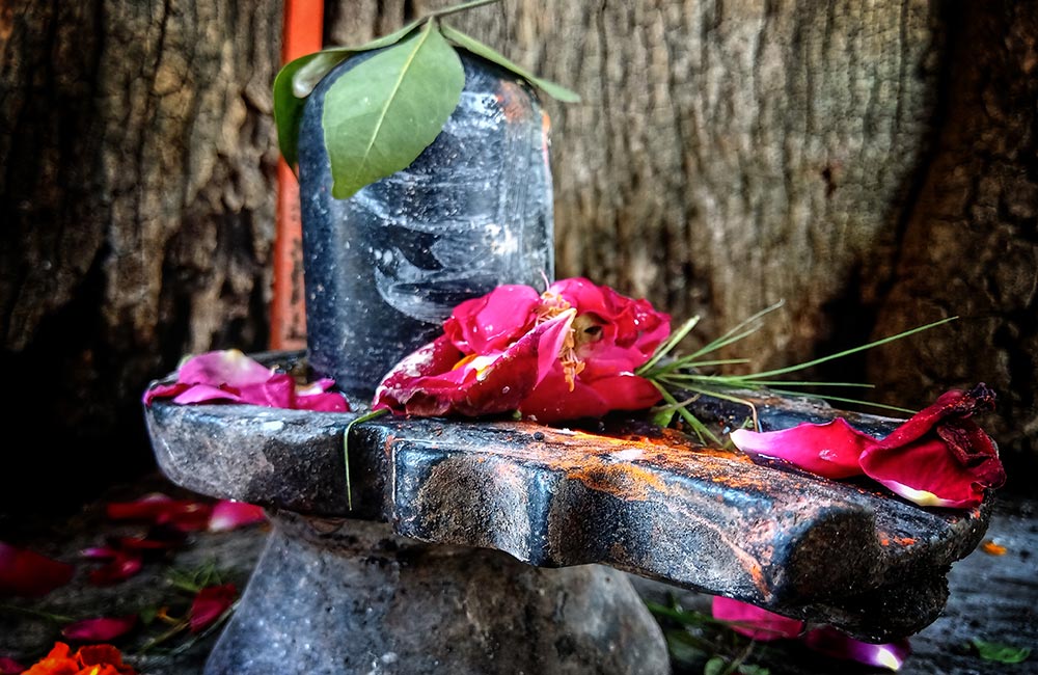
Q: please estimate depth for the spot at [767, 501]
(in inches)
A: 5.7 inches
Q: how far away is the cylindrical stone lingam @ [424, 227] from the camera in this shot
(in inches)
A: 8.8 inches
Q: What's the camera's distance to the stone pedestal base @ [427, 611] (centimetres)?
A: 21.2 centimetres
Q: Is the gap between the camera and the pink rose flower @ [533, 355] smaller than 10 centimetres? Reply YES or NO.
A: NO
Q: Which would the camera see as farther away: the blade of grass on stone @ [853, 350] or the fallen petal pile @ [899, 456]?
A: the blade of grass on stone
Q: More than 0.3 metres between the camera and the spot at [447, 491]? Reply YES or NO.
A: NO
